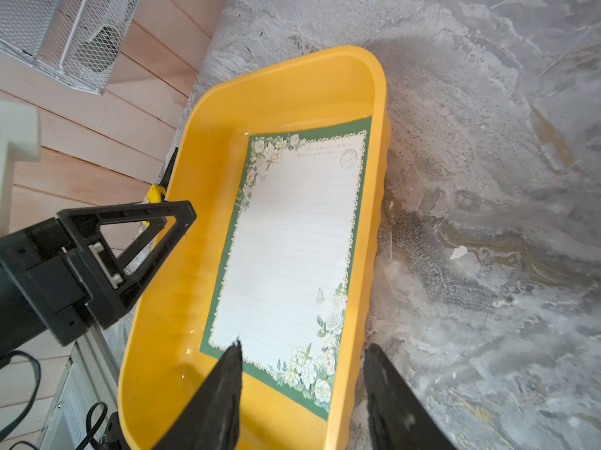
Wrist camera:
- L/R offset to the paper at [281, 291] from the tips?
1) left 2.6 centimeters
2) right 2.6 centimeters
- 1) left 2.6 centimeters
- How far is it, along the gripper's heading, from the fingertips to the paper?
1) 24.3 centimeters
2) 14.4 centimeters
3) 8.5 centimeters
4) 41.1 centimeters
- 2) 14.4 centimeters
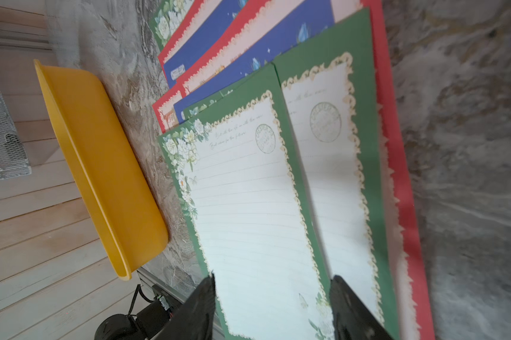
- L/R offset to the paper at [230, 156] from the tips?
1) left 3.8 centimeters
2) right 3.8 centimeters
- 1) left 3.8 centimeters
- How far is it, along the gripper's heading, from the fingertips to the paper at [230, 156]?
1) 1.8 centimeters
2) 9.4 centimeters
3) 5.4 centimeters
4) 3.1 centimeters
- 2) 9.4 centimeters
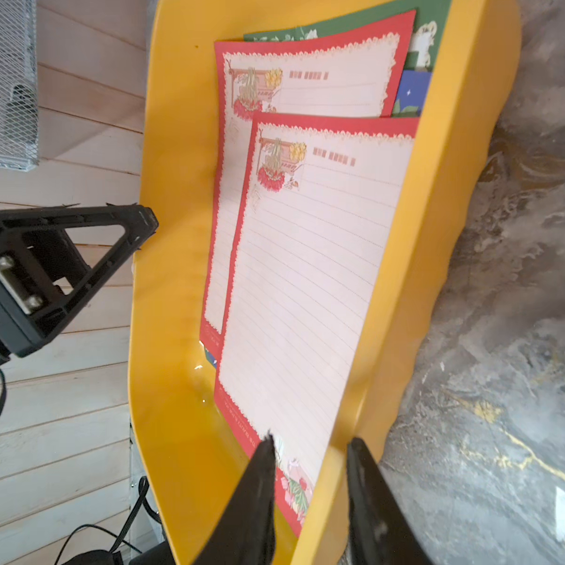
- L/R offset to the yellow storage box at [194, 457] from the tips?
1) left 10.7 centimeters
2) right 10.7 centimeters
- 1) left 10.7 centimeters
- How far is it, along the gripper's heading, from the fingertips to the yellow storage box?
1) 47.7 centimeters
2) 12.1 centimeters
3) 24.1 centimeters
- 2) 12.1 centimeters
